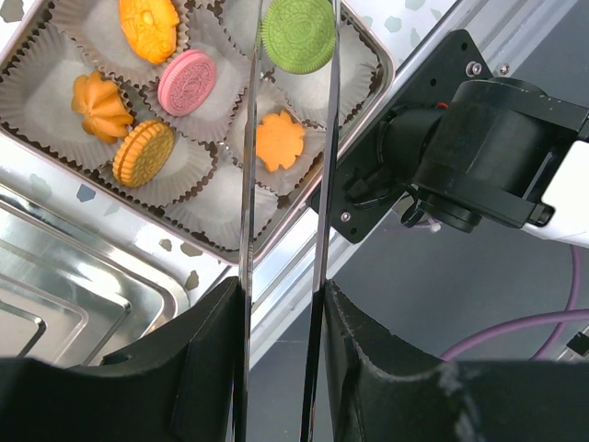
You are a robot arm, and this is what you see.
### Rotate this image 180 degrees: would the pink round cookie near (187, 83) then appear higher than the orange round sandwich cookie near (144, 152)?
no

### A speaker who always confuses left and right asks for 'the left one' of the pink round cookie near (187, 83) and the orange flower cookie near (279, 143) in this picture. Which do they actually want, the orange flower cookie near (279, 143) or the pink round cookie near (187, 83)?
the orange flower cookie

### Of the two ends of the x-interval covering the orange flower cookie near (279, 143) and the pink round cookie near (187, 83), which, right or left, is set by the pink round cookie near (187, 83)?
left

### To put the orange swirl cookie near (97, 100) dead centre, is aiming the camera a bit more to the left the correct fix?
yes

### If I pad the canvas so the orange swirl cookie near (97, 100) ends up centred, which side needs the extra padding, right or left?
left

